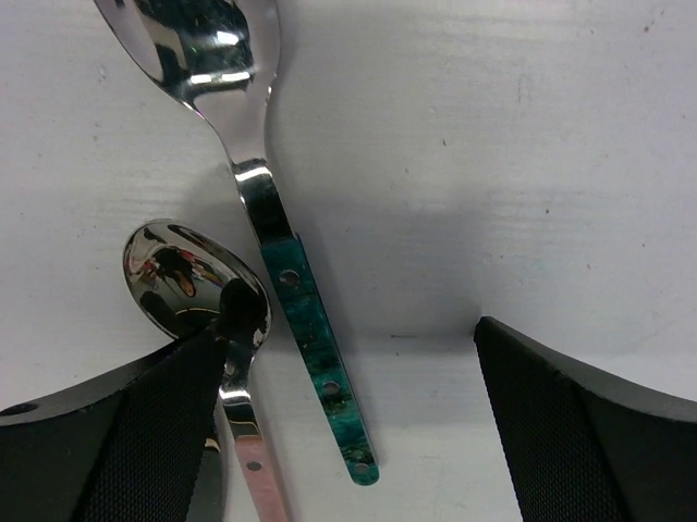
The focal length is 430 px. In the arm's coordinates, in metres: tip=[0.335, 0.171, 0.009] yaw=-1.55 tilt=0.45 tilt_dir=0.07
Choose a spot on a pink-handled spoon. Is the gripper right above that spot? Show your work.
Pink-handled spoon: at (191, 272)
Spot straight below the gripper: (353, 316)
Offset right in the picture ≈ -0.051 m
Offset up in the picture ≈ 0.021 m
Picture right, in the arm's axes = (cos(yaw), sin(yaw)) = (cos(-1.55), sin(-1.55)) = (0.021, -1.000)
Picture up, in the arm's axes = (-sin(yaw), cos(yaw)) = (1.000, 0.021)
Move = offset right · picture right + offset up · picture up = -0.051 · (0.021, -1.000) + 0.021 · (1.000, 0.021) = (0.020, 0.051) m
Target = tip + move = (0.335, 0.171) + (0.020, 0.051) = (0.355, 0.222) m
Length of the move = √(0.020² + 0.051²) = 0.055 m
Lined up (within 0.02 m)? 0.055 ≥ 0.02, so no
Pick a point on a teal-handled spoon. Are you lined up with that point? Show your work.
Teal-handled spoon: at (305, 315)
Spot straight below the gripper: (353, 316)
Offset right in the picture ≈ -0.015 m
Offset up in the picture ≈ 0.005 m
Picture right, in the arm's axes = (cos(yaw), sin(yaw)) = (cos(-1.55), sin(-1.55)) = (0.021, -1.000)
Picture up, in the arm's axes = (-sin(yaw), cos(yaw)) = (1.000, 0.021)
Move = offset right · picture right + offset up · picture up = -0.015 · (0.021, -1.000) + 0.005 · (1.000, 0.021) = (0.005, 0.015) m
Target = tip + move = (0.335, 0.171) + (0.005, 0.015) = (0.340, 0.186) m
Length of the move = √(0.005² + 0.015²) = 0.016 m
Lined up (within 0.02 m)? 0.016 < 0.02, so yes
